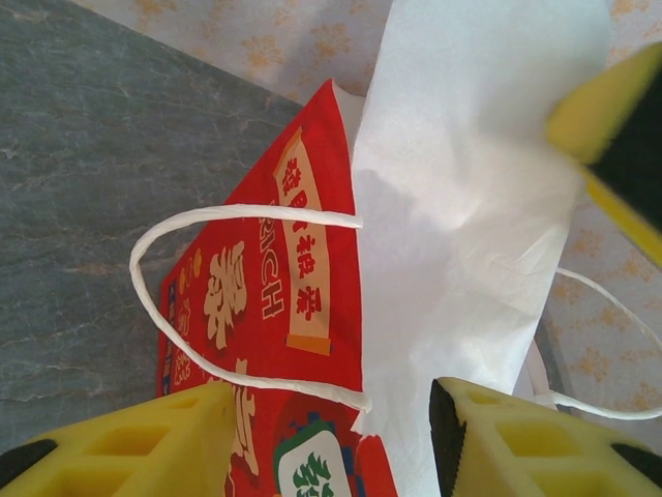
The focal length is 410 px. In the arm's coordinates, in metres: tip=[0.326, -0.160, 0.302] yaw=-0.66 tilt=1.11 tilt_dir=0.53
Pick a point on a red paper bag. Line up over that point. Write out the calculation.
Red paper bag: pixel (261, 294)
Where the gripper would land: (101, 460)
Gap right in the picture: about 0.021 m
Gap up in the picture: about 0.064 m
Picture right, in the arm's axes = (cos(yaw), sin(yaw)) = (cos(-0.66), sin(-0.66)) = (0.790, -0.613)
Picture up, in the arm's axes = (-sin(yaw), cos(yaw)) = (0.613, 0.790)
Move = gap right * picture right + gap up * picture up = 0.021 * (0.790, -0.613) + 0.064 * (0.613, 0.790) = (0.056, 0.038) m
Target = tip + move = (0.326, -0.160) + (0.056, 0.038) = (0.382, -0.122) m
Distance to move = sqrt(0.056^2 + 0.038^2) = 0.068 m
Lined up already (within 0.02 m)? 0.068 >= 0.02, so no
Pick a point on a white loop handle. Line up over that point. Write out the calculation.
White loop handle: pixel (355, 399)
Where the gripper would land: (101, 460)
Gap right in the picture: about 0.025 m
Gap up in the picture: about 0.007 m
Picture right, in the arm's axes = (cos(yaw), sin(yaw)) = (cos(-0.66), sin(-0.66)) = (0.790, -0.613)
Picture up, in the arm's axes = (-sin(yaw), cos(yaw)) = (0.613, 0.790)
Move = gap right * picture right + gap up * picture up = 0.025 * (0.790, -0.613) + 0.007 * (0.613, 0.790) = (0.024, -0.010) m
Target = tip + move = (0.326, -0.160) + (0.024, -0.010) = (0.350, -0.170) m
Distance to move = sqrt(0.024^2 + (-0.010)^2) = 0.026 m
Lined up already (within 0.02 m)? 0.026 >= 0.02, so no
